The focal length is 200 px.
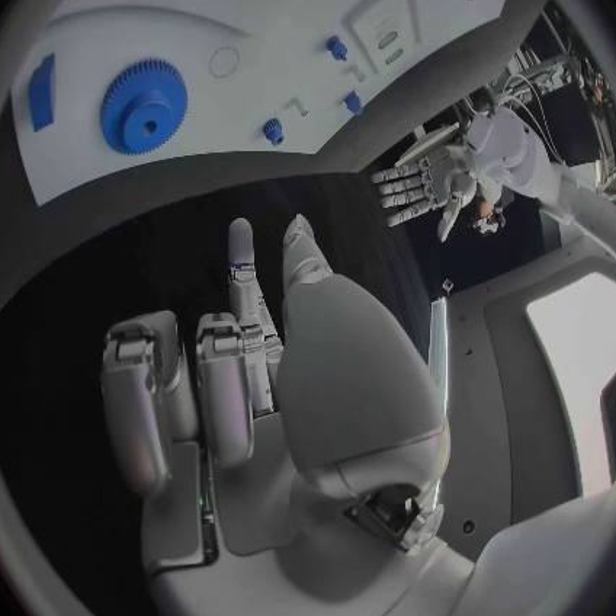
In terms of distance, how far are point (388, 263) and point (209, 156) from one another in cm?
165.9

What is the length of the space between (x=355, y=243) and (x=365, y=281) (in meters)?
0.205

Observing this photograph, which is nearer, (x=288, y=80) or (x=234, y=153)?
(x=288, y=80)

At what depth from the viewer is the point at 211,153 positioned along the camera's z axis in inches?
6.86

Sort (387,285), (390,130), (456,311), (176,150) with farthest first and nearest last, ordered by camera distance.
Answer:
(456,311) > (387,285) > (390,130) > (176,150)

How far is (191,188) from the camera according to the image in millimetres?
205

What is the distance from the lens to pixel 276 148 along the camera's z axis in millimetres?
245

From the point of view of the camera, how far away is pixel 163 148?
0.395 ft

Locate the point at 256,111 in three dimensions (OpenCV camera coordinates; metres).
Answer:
(-0.053, -0.161, 0.155)

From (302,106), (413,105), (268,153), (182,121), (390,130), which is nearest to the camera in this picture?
(182,121)

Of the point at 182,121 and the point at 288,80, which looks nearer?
the point at 182,121

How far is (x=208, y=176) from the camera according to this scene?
20.9cm

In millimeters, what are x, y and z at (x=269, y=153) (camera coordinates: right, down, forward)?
(-58, -186, 254)

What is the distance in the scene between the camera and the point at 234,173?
0.796ft

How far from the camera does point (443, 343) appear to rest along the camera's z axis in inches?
84.41

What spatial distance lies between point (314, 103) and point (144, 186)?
21.1 centimetres

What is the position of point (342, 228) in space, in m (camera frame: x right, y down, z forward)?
(0.205, -0.378, 1.117)

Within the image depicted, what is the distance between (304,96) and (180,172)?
0.155m

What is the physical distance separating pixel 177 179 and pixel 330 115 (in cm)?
22.2

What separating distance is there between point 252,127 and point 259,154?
6.8 centimetres

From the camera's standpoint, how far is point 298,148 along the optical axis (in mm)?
281

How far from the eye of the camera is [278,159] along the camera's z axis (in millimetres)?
286

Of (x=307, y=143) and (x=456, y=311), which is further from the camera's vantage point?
(x=456, y=311)
